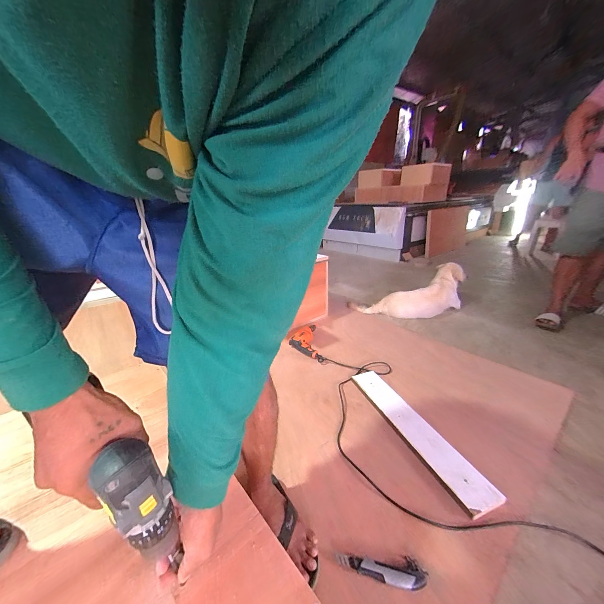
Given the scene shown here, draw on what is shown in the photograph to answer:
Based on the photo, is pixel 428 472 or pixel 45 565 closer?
pixel 45 565

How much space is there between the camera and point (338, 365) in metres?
1.243

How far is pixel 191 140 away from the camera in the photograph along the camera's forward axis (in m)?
0.155

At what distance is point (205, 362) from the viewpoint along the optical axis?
0.236 m

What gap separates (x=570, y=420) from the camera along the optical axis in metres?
0.905

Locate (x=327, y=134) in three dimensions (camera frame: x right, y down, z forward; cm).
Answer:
(1.3, -8.8, 13.7)

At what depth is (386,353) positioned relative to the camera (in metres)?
1.348

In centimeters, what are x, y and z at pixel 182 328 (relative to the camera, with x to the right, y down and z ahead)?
(-10.5, 2.3, 22.8)

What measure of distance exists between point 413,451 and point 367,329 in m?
0.893

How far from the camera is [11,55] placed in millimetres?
135

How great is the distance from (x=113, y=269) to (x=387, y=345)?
52.14 inches

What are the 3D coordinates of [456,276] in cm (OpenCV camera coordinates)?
(107.0, -17.4, 180.2)

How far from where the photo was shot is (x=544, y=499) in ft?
2.188

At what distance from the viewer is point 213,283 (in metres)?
0.185

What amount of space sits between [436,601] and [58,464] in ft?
2.338

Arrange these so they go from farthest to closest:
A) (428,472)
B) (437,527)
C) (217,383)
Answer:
(428,472) → (437,527) → (217,383)

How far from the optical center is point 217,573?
368mm

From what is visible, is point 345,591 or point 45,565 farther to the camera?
point 345,591

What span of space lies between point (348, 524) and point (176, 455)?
557 mm

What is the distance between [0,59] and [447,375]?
4.546 feet

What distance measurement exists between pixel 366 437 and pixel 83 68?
0.987 metres

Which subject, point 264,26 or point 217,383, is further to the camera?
point 217,383

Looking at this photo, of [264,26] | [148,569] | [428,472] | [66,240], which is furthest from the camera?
[428,472]
